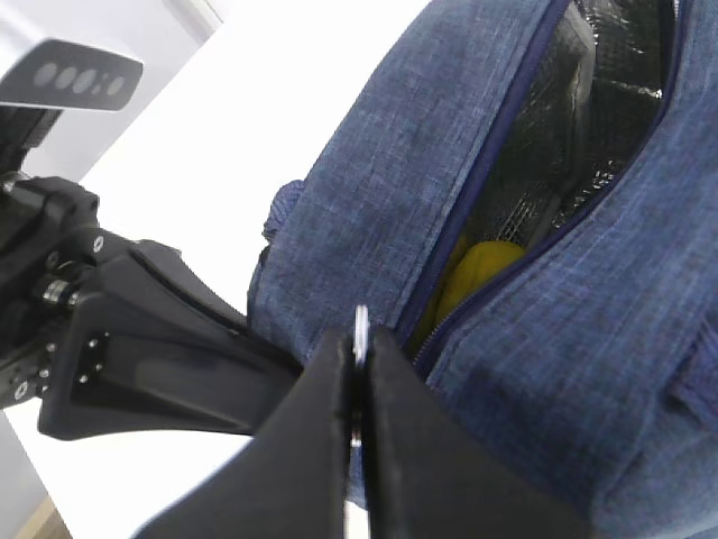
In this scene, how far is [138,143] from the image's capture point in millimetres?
748

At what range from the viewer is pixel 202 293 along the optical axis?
0.661 ft

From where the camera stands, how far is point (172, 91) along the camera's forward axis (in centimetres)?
77.6

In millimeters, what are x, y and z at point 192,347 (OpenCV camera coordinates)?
(-58, 34, 189)

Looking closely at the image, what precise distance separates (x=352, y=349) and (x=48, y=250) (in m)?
0.134

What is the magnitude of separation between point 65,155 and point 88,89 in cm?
73.0

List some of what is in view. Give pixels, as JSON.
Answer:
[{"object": "lemon", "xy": [477, 276]}]

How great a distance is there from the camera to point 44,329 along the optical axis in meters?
0.191

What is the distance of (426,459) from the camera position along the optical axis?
71mm

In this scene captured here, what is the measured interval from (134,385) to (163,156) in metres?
0.553

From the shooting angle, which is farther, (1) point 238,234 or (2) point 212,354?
(1) point 238,234

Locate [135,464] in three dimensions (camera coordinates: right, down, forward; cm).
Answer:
(-18.2, 17.3, 44.8)

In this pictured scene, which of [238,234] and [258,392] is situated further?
[238,234]

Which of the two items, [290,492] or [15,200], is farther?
[15,200]

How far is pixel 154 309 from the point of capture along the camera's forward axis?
0.612 feet

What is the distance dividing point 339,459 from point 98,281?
0.140 m

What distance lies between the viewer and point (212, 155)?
0.630 m

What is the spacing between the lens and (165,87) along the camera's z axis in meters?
0.878
